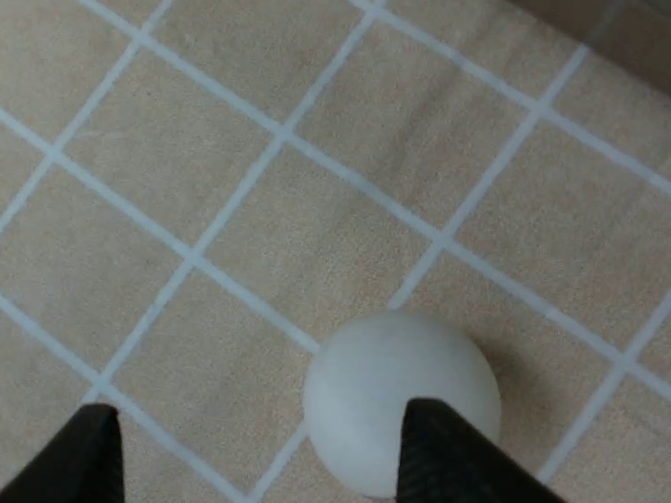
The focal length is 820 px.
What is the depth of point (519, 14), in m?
0.20
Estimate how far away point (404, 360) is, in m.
0.16
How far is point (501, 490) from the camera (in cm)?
8.7
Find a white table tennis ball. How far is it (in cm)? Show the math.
Position in the image: (394, 358)
Edges: (312, 441), (479, 351)
Size in the image = sqrt((479 - 312)^2 + (441 - 351)^2) = 190 px
True size ≈ 3.8 cm
Depth = focal length * true size / size in the image = 820 * 3.8 / 190 = 16.4 cm
